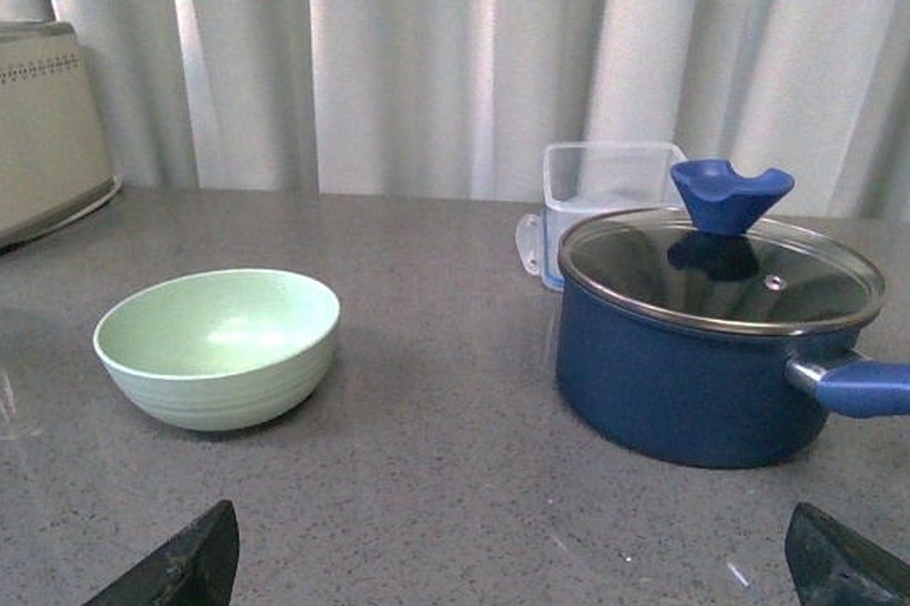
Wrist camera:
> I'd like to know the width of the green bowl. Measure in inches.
Roughly 4.9 inches.
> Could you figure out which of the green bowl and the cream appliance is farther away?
The cream appliance.
